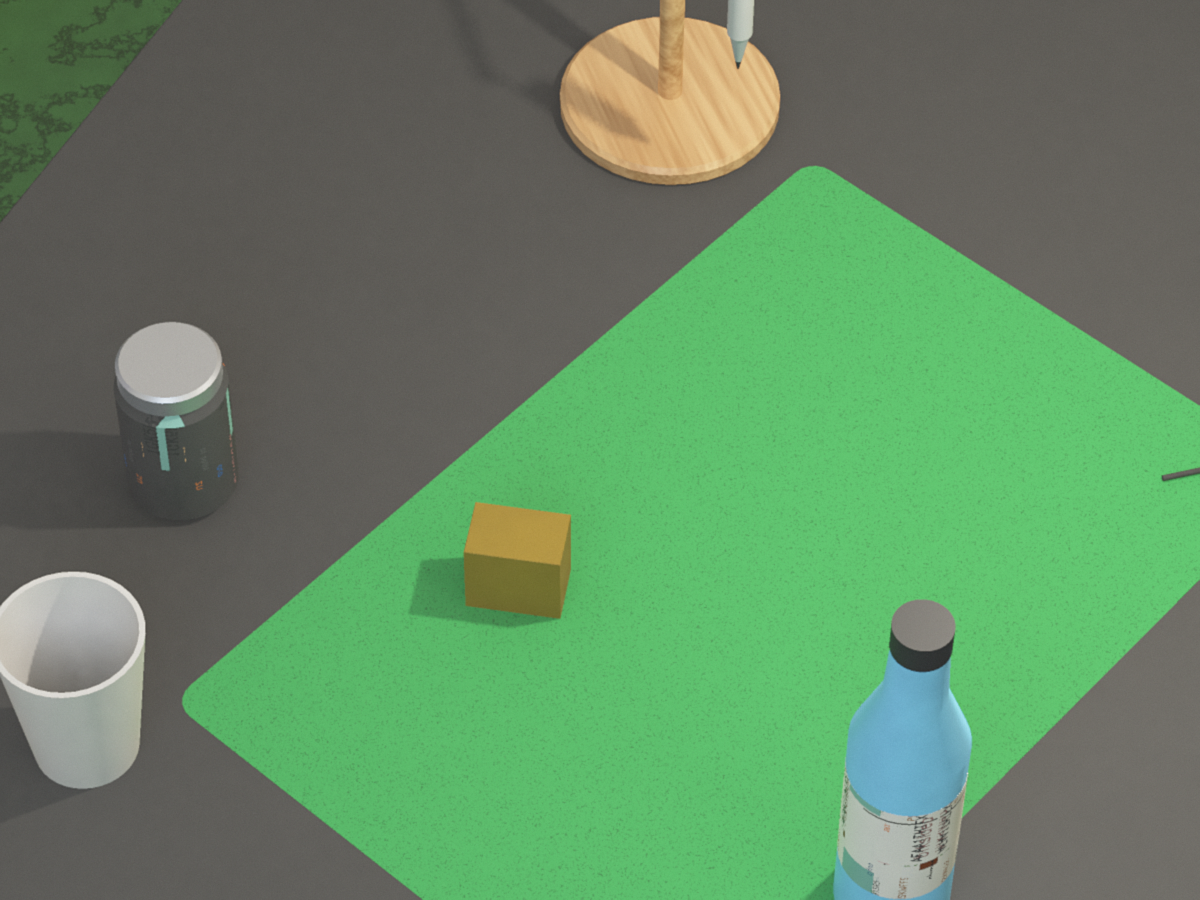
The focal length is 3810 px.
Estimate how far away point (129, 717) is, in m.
1.962
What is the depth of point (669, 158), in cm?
226.1
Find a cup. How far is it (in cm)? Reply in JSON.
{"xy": [74, 655], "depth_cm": 199.9}
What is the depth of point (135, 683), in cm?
194.4
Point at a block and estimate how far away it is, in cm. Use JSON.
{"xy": [517, 560], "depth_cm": 203.0}
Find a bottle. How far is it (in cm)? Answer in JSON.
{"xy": [905, 769], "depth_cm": 182.5}
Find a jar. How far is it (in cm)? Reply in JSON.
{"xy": [175, 421], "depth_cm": 203.7}
